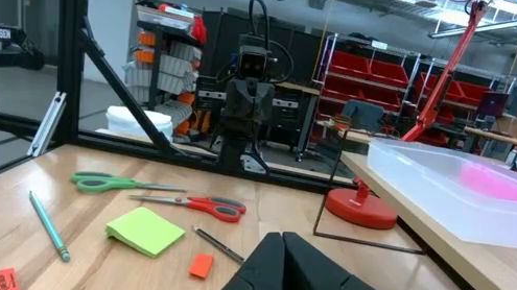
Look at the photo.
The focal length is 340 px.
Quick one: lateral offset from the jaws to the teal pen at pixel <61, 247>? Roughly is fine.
220 millimeters left.

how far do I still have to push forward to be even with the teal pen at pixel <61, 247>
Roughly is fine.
234 millimeters.

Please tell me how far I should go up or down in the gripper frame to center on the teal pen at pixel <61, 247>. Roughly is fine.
141 millimeters down.

